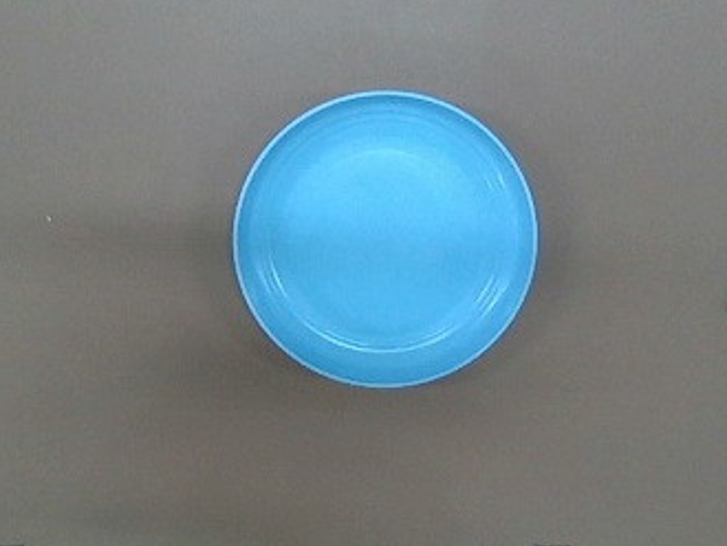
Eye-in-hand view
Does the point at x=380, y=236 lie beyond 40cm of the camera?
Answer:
Yes.
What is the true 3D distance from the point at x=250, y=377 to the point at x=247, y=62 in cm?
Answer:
Roughly 21.5cm.
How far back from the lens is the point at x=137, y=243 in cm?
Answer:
Roughly 57.1cm.
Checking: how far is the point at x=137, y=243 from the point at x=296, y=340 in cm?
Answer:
Roughly 12.5cm.
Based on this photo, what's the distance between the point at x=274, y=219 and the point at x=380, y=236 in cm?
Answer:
Roughly 7.1cm.
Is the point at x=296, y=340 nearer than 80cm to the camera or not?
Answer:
Yes.
